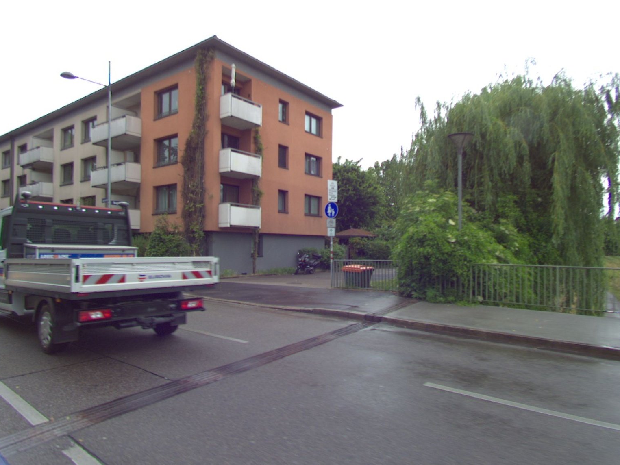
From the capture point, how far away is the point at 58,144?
103ft

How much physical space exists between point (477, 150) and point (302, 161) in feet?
48.1

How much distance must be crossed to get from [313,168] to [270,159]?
516 cm

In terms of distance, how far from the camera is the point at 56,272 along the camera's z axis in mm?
4943

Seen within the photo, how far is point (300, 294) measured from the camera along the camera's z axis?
44.7 feet

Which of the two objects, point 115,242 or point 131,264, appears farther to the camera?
point 115,242

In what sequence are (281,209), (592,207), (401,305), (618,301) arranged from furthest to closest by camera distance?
1. (281,209)
2. (592,207)
3. (401,305)
4. (618,301)

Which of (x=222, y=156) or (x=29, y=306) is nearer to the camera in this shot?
(x=29, y=306)

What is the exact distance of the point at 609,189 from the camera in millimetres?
12979

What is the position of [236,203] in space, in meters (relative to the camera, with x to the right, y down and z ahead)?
(-4.29, -1.62, 23.41)

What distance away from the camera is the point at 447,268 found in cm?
1052

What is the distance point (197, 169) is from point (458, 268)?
14991 mm

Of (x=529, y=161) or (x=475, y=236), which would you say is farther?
(x=529, y=161)

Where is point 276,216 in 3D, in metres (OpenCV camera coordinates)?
(-2.05, -0.96, 24.60)

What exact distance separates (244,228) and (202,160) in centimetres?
406

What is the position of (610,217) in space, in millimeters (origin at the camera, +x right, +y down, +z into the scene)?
(9289, -462, 12965)

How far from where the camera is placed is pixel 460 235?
10.7 meters

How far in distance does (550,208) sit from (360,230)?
27.0 metres

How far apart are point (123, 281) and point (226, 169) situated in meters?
16.7

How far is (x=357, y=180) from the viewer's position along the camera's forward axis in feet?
133

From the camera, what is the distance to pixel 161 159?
24.0m

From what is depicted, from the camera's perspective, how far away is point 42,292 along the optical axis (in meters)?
5.22

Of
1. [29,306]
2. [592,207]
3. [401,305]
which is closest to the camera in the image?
[29,306]
